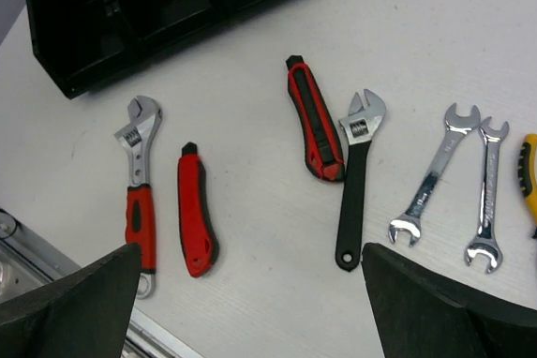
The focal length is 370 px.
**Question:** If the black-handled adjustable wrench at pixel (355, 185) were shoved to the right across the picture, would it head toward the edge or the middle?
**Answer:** the edge

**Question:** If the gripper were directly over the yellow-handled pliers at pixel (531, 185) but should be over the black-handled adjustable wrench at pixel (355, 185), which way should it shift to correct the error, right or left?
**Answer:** left

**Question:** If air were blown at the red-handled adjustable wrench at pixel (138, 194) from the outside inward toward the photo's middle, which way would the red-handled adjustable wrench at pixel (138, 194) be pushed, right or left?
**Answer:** right

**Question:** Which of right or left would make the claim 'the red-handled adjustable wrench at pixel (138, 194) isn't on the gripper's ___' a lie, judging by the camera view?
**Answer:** left

